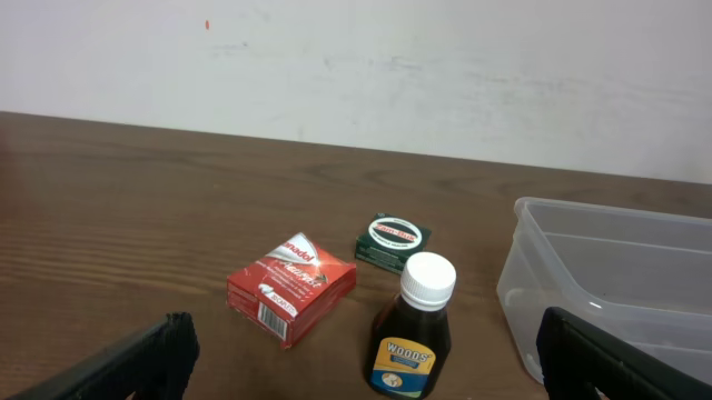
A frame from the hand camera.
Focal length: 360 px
Question: What is the vertical displacement of the dark bottle at (x=408, y=346) from the gripper axis in the tool frame in cm?
Answer: down 10.5

Question: Please estimate the fingertips' distance from the red box at (x=285, y=290). Use cm. Leave out the unit.
Answer: 19.7

Question: Operator check: the dark green Zam-Buk ointment box at (x=394, y=239) left or right of TCP?
Answer: right

Question: Find the left/right offset of the white cap at (x=428, y=276) relative to the tips of the gripper. Use cm.
Answer: right 4.0

Question: Should the hand be moved left or right to match up with the dark bottle at (x=408, y=346)?
Answer: right

Question: How far ahead along the tool axis is the dark bottle at (x=408, y=346) from the TCP in cm? Leave out the unit.
Answer: 8.9

